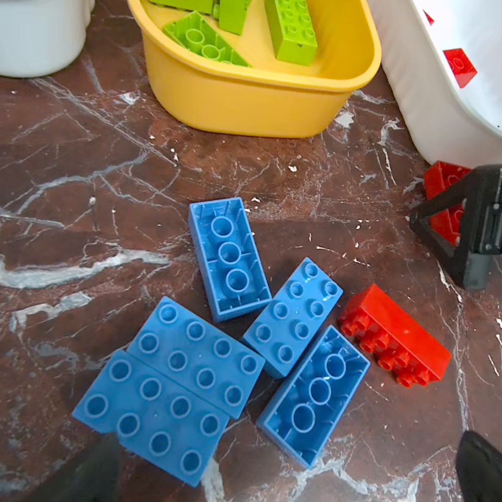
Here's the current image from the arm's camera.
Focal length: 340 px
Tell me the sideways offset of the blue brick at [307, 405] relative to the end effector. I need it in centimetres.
Probably 1.2 centimetres to the right.
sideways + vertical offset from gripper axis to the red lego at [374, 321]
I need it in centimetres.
It's 5.4 centimetres to the right and 3.3 centimetres down.
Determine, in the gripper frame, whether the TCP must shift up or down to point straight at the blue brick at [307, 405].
It's down.
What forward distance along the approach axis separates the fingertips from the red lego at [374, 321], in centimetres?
10.4 centimetres or so.
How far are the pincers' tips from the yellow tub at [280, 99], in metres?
Around 0.192 metres to the yellow tub at [280, 99].
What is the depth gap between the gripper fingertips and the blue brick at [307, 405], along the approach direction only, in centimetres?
Roughly 6.7 centimetres ahead of the tips.
